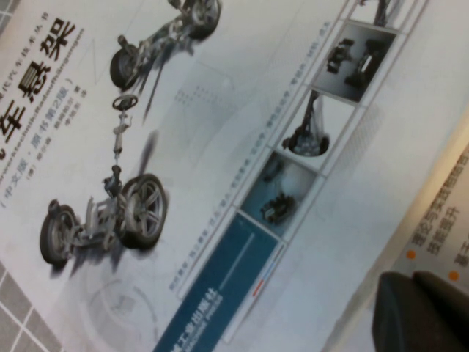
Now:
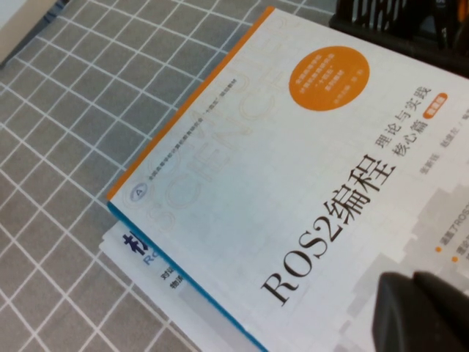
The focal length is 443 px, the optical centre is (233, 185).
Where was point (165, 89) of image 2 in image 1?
hidden
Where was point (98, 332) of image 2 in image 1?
out of view
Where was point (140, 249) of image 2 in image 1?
hidden
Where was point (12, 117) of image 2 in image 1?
out of view
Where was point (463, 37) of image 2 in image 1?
out of view
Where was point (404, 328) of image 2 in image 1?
on the gripper
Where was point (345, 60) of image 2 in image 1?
out of view
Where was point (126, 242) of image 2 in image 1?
hidden
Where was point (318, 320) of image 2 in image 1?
out of view
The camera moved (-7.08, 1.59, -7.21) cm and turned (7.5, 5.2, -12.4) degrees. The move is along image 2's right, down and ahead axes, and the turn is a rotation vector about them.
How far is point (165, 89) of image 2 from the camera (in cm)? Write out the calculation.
In image 1: hidden, so can't triangulate
Depth by eye ≈ 44.5 cm
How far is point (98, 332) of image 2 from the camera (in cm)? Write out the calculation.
In image 1: out of view, so can't triangulate
Depth by eye ≈ 35.2 cm
